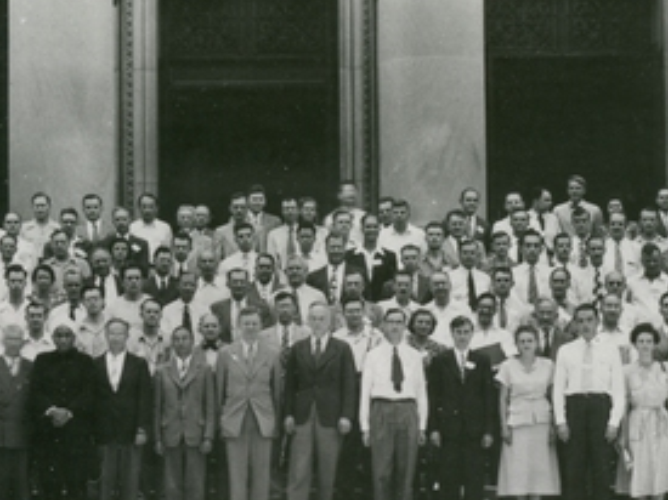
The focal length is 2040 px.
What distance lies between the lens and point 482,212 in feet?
64.0

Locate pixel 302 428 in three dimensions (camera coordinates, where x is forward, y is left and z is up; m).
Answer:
(15.99, 0.25, -1.40)

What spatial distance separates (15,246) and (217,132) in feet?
26.8

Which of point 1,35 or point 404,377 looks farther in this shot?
point 1,35

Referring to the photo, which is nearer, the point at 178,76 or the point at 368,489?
the point at 368,489

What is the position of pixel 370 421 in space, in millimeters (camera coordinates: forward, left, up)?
(15944, -284, -1336)

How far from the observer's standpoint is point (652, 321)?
17.2m

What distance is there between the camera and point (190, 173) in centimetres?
2556

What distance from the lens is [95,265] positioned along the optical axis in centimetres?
1735

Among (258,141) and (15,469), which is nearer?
(15,469)

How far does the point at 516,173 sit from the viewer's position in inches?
1020

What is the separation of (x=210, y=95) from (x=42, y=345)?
32.5 ft

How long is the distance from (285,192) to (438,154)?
19.1ft

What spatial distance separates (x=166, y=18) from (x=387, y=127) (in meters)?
6.35

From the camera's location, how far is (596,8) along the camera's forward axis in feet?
86.2

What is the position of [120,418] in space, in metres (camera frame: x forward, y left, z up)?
(15.78, 1.66, -1.31)

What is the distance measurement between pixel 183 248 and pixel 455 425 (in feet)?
10.00

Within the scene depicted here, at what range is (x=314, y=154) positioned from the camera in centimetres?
2569

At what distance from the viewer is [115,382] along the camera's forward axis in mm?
15938

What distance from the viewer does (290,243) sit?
18.5 m

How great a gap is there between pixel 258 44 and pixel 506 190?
363 cm
